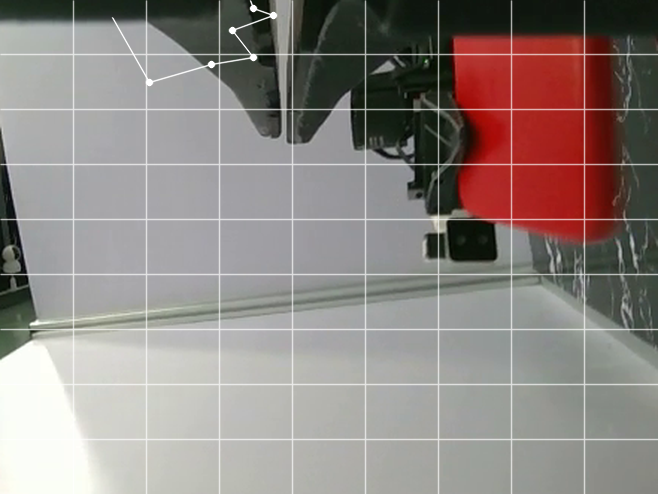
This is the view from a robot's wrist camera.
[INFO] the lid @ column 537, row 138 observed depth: 32.7 cm.
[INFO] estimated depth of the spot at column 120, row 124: 104.9 cm.
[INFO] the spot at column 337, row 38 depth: 7.9 cm.
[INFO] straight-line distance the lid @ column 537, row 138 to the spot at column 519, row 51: 5.2 cm.
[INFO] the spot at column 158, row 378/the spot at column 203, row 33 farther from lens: The spot at column 158, row 378.
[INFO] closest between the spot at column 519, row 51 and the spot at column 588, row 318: The spot at column 519, row 51.
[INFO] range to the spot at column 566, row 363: 61.8 cm.
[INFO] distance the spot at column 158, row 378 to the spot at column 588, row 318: 53.8 cm.
